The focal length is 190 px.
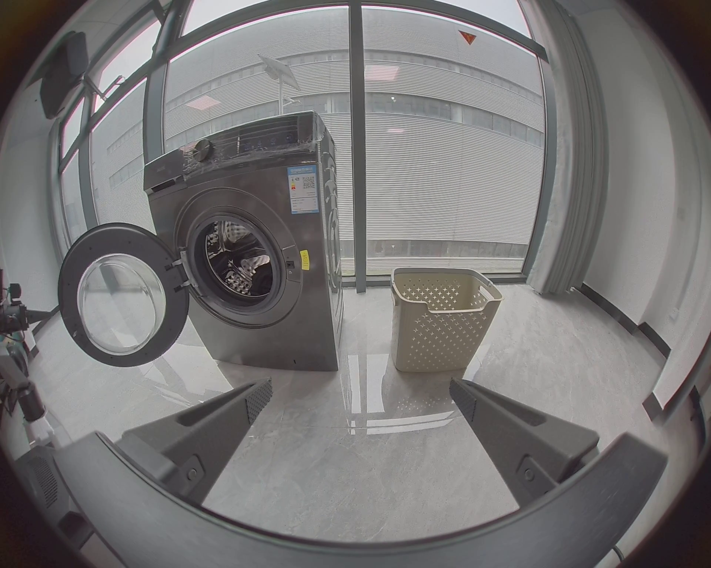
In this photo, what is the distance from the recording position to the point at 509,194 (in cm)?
102.3

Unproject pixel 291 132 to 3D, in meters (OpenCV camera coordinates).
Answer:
(-0.140, -0.329, 0.341)

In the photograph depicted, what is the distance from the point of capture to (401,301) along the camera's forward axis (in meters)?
0.570

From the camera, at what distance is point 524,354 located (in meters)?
0.713

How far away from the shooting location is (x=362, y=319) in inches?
40.25

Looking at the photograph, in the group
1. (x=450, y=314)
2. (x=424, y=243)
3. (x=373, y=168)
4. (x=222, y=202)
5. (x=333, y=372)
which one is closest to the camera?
(x=222, y=202)

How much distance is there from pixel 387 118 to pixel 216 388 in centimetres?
152.9

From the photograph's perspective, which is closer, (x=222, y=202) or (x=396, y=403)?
(x=222, y=202)

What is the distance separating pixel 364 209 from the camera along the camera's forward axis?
1.035 metres

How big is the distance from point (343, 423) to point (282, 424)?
20.5cm

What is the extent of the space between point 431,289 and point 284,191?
2.199 feet

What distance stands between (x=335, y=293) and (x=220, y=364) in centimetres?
64.0

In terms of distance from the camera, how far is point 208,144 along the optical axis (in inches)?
13.00

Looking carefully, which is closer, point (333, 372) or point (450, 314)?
point (450, 314)

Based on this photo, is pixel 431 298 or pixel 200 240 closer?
pixel 200 240

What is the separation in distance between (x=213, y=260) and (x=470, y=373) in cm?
105.5

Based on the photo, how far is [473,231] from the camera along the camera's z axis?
116.0 cm

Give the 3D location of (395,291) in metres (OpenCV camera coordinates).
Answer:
(0.126, 0.025, 0.611)

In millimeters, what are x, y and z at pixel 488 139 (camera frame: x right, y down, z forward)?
(819, -890, 861)

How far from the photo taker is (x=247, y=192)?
1.334 ft

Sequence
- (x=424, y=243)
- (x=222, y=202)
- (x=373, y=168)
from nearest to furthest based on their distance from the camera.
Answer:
(x=222, y=202) → (x=373, y=168) → (x=424, y=243)

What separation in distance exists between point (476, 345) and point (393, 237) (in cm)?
79.1

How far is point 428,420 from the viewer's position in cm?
52.9
